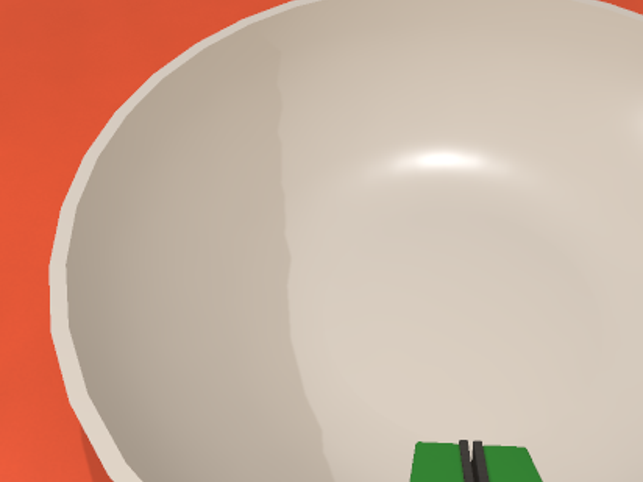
the bowl at (x=500, y=300) depth from viewpoint: 17.0 cm
the surface at (x=330, y=195) camera depth: 19.1 cm
depth at the surface at (x=291, y=406): 15.1 cm
the surface at (x=97, y=64) observed depth: 24.2 cm
camera depth of the surface at (x=547, y=440): 14.5 cm
